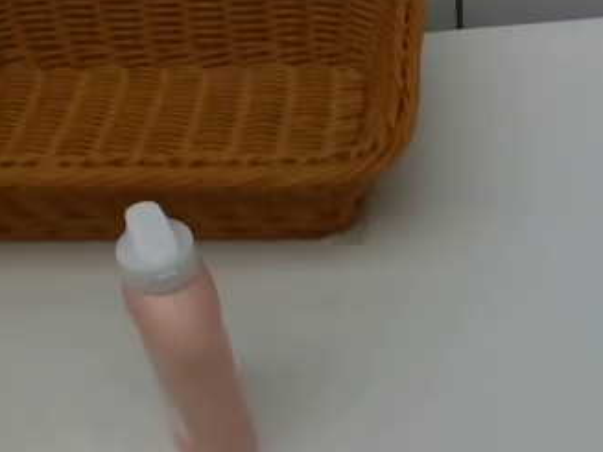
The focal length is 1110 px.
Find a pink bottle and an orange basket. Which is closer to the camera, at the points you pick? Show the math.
Pink bottle: at (189, 342), depth ≈ 40.3 cm
Orange basket: at (399, 58), depth ≈ 55.7 cm
Compare the depths: 40.3 < 55.7
Closer to the camera: pink bottle
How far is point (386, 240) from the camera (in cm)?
55.1
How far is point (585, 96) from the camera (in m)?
0.615
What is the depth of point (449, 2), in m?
0.702
